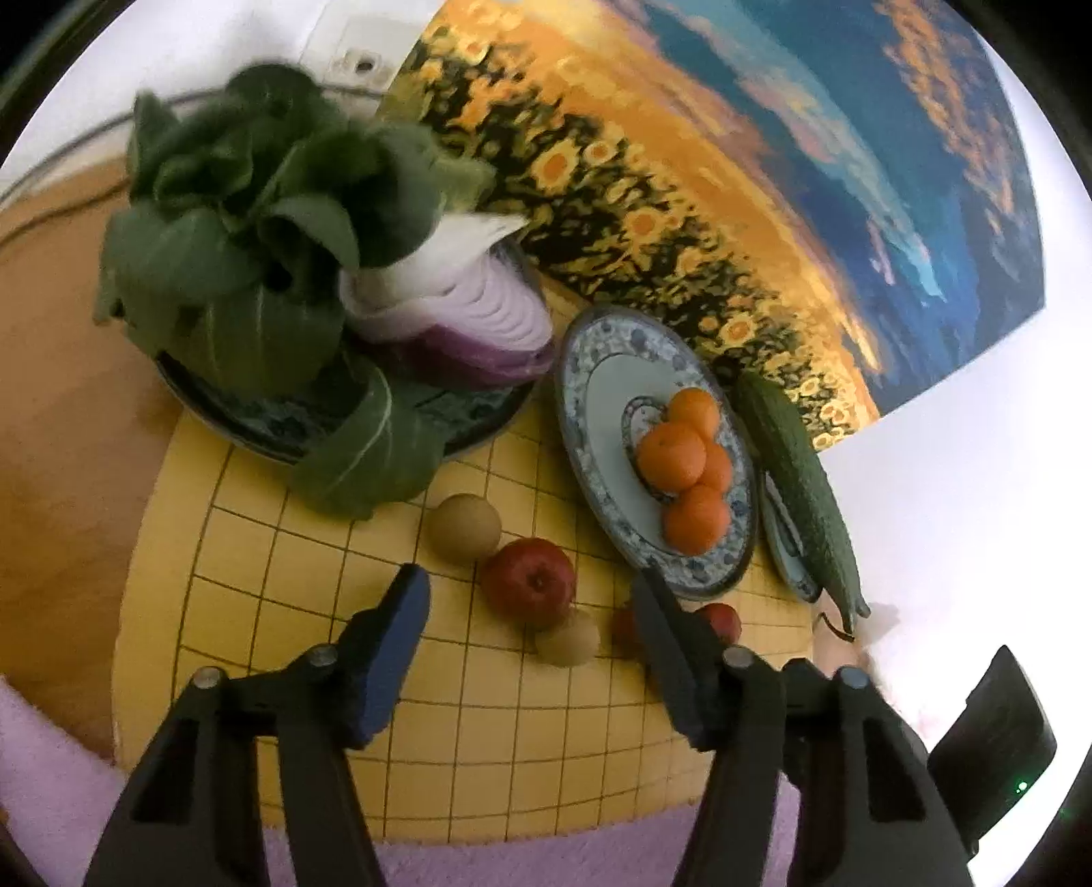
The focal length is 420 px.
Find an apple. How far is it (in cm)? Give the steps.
Location: (529, 580)
Endpoints: (484, 563), (574, 596)
Span in pixels = √((574 - 484)² + (596 - 563)²) = 96 px
True span ≈ 3.3 cm
Depth = focal length × true span / span in pixels = 420 × 3.3 / 96 = 14.4 cm
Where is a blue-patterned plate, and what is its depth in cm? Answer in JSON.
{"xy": [623, 364], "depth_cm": 24.0}
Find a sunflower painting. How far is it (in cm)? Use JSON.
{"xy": [802, 183], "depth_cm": 16.3}
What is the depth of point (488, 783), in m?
0.119
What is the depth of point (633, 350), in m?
0.250
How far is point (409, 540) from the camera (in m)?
0.139
